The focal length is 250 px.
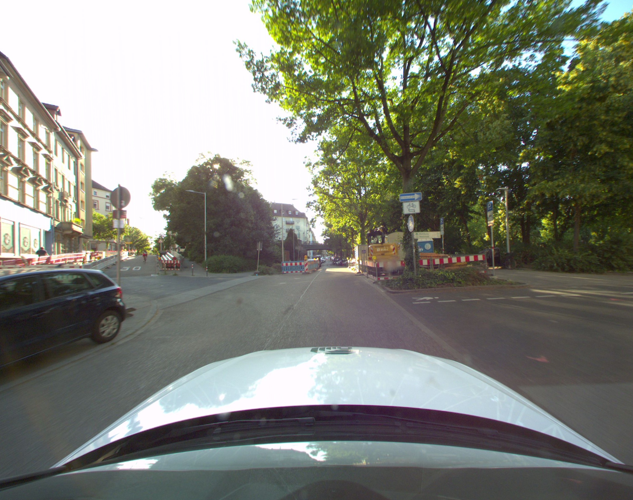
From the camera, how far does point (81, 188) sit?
42781 mm

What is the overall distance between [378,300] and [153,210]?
5502cm

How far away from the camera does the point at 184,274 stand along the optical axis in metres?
20.7

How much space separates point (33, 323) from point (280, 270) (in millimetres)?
20563

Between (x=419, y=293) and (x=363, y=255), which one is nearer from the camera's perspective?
(x=419, y=293)

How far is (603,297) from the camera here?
638 cm

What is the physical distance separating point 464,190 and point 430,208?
1092 cm

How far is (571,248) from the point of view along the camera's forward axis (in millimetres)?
14405

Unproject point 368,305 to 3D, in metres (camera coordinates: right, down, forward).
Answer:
(1.46, 1.54, 7.04)

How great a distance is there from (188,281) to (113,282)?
432 inches

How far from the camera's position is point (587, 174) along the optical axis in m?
11.6

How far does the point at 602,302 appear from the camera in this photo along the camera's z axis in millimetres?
5850

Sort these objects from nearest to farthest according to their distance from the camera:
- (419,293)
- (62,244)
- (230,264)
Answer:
1. (419,293)
2. (230,264)
3. (62,244)

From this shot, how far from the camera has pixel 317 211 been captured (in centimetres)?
2526

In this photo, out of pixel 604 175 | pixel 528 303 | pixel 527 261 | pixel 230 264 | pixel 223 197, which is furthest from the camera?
pixel 223 197

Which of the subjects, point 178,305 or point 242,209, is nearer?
point 178,305

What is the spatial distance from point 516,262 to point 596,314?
10.8m

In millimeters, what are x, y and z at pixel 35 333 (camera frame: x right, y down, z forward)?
(-4056, 1198, 3865)

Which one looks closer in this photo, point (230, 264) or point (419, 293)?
point (419, 293)

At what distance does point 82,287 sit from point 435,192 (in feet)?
83.6

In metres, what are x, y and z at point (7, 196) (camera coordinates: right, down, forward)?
(-23.93, -4.10, 20.85)

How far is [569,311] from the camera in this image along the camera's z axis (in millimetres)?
5277

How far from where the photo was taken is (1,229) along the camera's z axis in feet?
66.3
